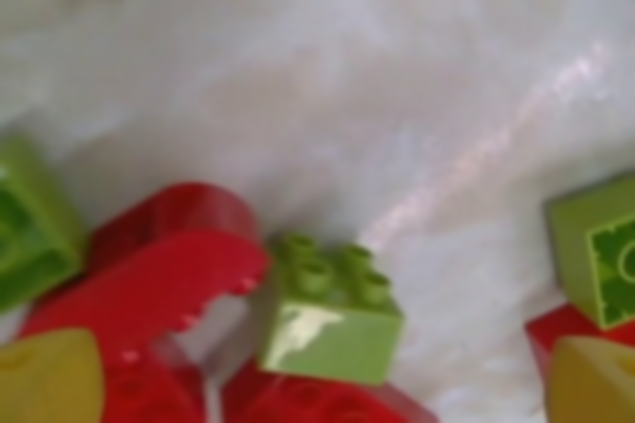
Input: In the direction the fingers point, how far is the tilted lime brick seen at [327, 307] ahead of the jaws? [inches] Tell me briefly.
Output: Still 1.8 inches.
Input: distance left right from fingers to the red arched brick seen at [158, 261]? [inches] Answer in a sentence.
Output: I'd say 1.4 inches left.
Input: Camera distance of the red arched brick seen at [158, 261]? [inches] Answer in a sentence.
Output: It's about 5.4 inches away.
